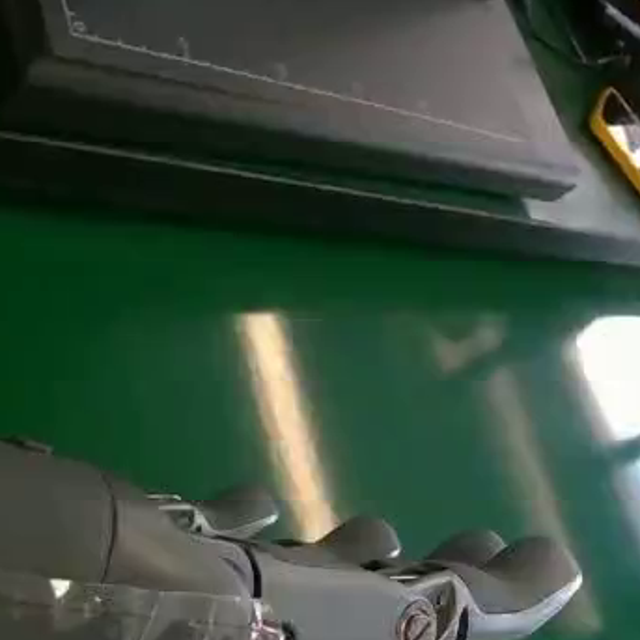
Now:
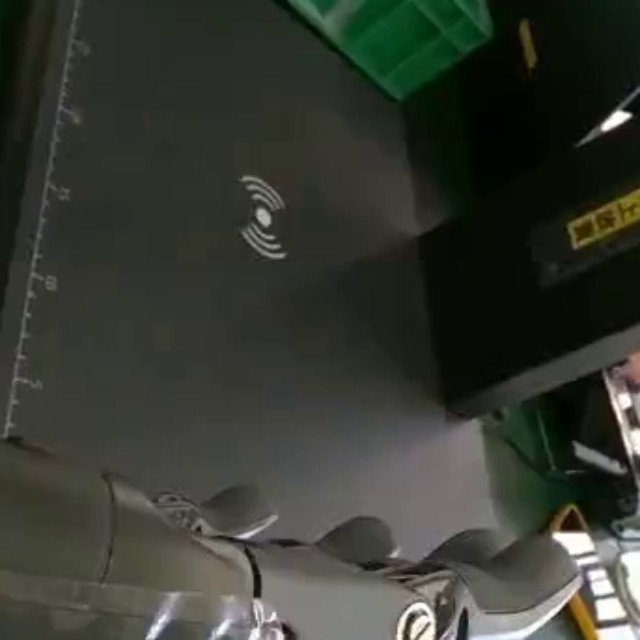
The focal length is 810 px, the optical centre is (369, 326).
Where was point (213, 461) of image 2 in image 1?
[260, 9]
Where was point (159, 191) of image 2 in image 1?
out of view
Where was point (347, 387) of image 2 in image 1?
out of view
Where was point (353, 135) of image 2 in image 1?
out of view
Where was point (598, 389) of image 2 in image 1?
out of view
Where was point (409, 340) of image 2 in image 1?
out of view
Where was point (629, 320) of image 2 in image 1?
out of view
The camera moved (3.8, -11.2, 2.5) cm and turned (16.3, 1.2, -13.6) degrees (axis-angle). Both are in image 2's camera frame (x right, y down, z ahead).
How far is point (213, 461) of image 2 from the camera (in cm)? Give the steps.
Same point in image 1: (260, 9)
Lens distortion: small
With the camera's turn undone = (260, 9) rotated by (-16.3, -1.2, 13.6) degrees = (297, 235)
Shift in y = 235 - 461 = -226 px
Pixels from centre = 235 - 326 = -91 px
Depth = (focal length * move down - pixels from centre * move ahead) / shift = (810 * (-11.2) - (-91) * 2.5) / (-226) = (-9072 - (-227.5)) / (-226) = -8844.5 / (-226) = 39.1 cm
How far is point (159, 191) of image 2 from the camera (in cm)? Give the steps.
Same point in image 1: out of view, so can't triangulate
Estimated depth: about 43.4 cm
